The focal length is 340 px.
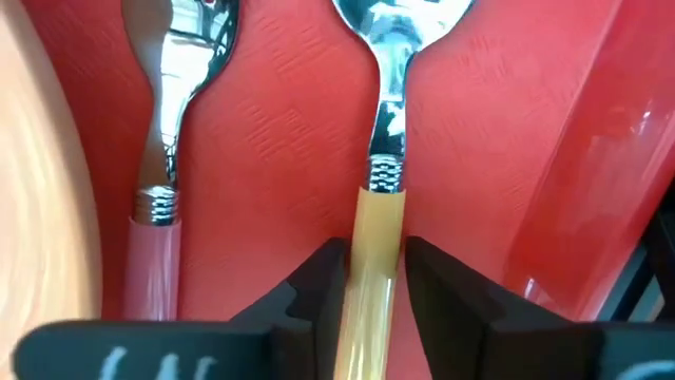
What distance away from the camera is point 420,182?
99mm

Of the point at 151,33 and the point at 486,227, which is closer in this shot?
the point at 151,33

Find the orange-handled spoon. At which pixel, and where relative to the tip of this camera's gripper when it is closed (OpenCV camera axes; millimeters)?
(385, 126), offset (1, -36, -18)

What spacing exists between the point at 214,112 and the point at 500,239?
9.1 cm

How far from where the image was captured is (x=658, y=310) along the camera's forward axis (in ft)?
0.363

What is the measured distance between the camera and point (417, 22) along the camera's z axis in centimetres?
8.5

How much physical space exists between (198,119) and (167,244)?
34 millimetres

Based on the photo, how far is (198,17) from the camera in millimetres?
80

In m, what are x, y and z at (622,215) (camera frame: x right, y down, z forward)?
(0.079, 0.007, 0.094)

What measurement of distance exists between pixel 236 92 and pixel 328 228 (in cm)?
4.5

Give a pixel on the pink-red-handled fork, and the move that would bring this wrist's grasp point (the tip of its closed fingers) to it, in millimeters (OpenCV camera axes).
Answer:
(158, 253), offset (-60, -2, -18)

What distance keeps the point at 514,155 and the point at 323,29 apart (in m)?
0.063

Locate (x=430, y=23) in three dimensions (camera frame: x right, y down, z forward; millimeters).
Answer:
(23, -42, 85)

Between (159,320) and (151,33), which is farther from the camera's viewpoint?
(159,320)

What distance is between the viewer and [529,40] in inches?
3.46

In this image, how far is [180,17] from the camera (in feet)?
0.261

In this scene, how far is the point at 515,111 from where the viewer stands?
0.093m

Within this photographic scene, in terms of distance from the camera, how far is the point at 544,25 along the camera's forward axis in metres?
0.087
